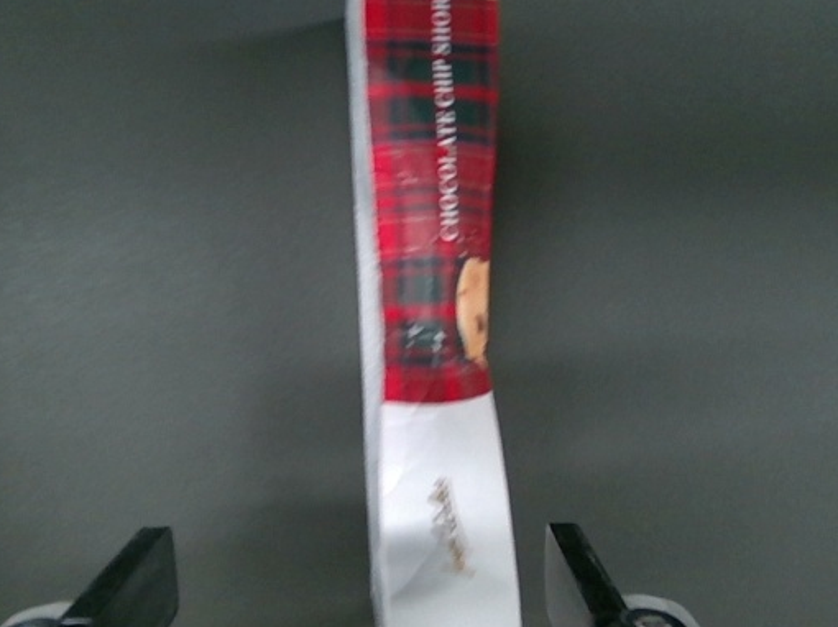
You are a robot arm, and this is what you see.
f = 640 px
(1) Distance the end effector must still advance to draw level with the red cookie box at pixel (431, 299)?
1: 44 mm 2: 18 mm 3: 68 mm 4: 28 mm
Solution: 4
(2) How far must the arm move sideways so the gripper is aligned with the red cookie box at pixel (431, 299)?
1: 21 mm to the left 2: 21 mm to the right
Solution: 2
